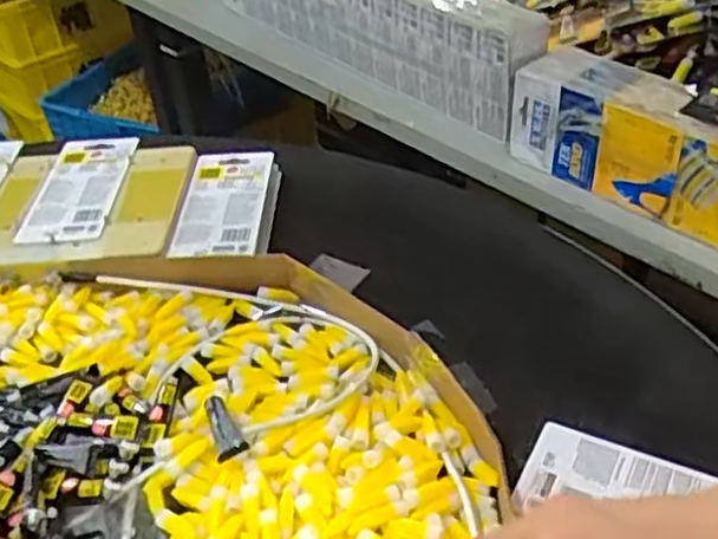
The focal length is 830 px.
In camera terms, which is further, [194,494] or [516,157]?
[516,157]

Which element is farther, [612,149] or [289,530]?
[612,149]

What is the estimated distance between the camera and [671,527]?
33.5cm

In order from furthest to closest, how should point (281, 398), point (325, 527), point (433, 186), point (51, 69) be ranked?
point (51, 69) → point (433, 186) → point (281, 398) → point (325, 527)

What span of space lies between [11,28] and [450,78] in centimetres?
147.0

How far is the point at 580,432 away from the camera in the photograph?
19.64 inches

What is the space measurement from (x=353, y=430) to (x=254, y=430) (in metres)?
0.063

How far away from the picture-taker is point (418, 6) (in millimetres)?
825

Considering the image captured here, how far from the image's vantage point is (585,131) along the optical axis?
2.367 feet

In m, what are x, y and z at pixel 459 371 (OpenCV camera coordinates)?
(0.072, 0.072, 0.583)

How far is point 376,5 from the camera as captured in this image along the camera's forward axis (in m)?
0.874

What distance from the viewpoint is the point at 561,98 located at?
0.727 metres

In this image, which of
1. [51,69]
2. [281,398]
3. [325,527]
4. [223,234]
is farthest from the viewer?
[51,69]

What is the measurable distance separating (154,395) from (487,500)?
0.766 ft

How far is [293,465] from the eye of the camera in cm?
51.0

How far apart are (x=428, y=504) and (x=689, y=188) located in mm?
362

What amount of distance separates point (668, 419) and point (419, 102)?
1.530ft

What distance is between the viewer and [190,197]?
0.729m

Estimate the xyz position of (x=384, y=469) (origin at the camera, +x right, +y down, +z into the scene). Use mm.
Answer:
(15, 120, 495)

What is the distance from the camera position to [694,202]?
66.9 centimetres

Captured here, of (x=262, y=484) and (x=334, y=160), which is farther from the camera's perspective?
(x=334, y=160)

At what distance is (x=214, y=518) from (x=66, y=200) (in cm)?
35.2

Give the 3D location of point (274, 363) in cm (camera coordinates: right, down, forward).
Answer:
(-6.0, 6.6, 58.9)
